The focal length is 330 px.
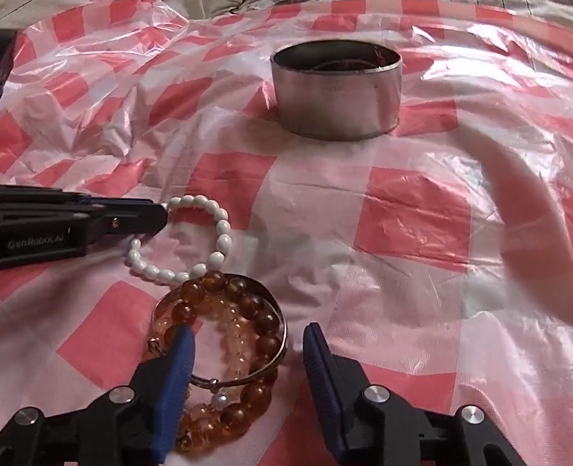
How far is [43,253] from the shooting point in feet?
0.340

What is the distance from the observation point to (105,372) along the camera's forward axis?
0.121 m

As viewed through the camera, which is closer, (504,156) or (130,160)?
(504,156)

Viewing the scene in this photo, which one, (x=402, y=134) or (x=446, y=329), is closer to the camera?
(x=446, y=329)

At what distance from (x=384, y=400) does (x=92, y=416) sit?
0.241 feet

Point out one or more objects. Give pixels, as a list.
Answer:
- amber bead bracelets [232, 339]

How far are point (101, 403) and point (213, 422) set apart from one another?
49 mm

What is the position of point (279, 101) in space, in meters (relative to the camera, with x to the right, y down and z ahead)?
(-0.004, -0.099, 0.231)

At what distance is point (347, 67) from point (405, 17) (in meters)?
0.221

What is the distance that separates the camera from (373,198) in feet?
0.539

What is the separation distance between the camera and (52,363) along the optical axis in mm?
119

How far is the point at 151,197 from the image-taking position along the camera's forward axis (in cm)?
21.3

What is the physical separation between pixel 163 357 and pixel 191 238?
95mm

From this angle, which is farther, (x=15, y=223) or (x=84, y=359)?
(x=84, y=359)

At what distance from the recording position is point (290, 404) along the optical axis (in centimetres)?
10.8

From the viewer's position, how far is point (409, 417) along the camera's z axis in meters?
0.067

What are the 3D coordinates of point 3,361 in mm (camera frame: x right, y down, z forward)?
(-149, 67, 114)

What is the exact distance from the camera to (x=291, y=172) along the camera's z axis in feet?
0.609
